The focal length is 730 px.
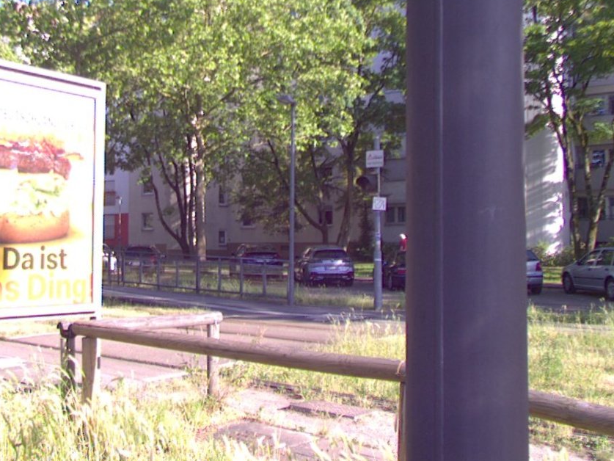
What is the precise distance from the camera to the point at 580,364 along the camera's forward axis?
323 inches

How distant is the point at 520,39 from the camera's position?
1976 millimetres

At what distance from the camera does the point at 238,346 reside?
393 inches

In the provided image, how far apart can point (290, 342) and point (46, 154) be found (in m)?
5.78

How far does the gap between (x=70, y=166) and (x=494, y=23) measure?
4.49m

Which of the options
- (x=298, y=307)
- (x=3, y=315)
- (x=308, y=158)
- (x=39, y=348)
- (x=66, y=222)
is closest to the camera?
(x=3, y=315)

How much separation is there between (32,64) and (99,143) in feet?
2.76

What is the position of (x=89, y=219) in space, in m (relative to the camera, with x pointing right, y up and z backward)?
(-1.83, 0.09, -5.97)

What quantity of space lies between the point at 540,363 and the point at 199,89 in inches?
859

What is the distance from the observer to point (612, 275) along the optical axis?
21384mm

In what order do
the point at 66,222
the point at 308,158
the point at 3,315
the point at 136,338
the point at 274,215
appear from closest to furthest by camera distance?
1. the point at 3,315
2. the point at 66,222
3. the point at 136,338
4. the point at 308,158
5. the point at 274,215

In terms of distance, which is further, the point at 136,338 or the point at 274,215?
the point at 274,215

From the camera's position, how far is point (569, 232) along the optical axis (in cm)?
4115

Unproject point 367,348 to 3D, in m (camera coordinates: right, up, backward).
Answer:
(0.71, -1.39, -9.13)

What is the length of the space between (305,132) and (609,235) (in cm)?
1800

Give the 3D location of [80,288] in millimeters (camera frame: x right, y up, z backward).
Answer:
(-1884, -466, -5890)

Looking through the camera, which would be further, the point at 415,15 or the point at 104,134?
the point at 104,134

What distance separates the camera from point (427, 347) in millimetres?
9212

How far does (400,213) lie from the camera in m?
47.8

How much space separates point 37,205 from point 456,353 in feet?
18.1

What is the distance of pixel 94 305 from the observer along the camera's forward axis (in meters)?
6.00

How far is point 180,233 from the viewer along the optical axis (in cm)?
5042

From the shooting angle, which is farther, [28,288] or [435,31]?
[28,288]
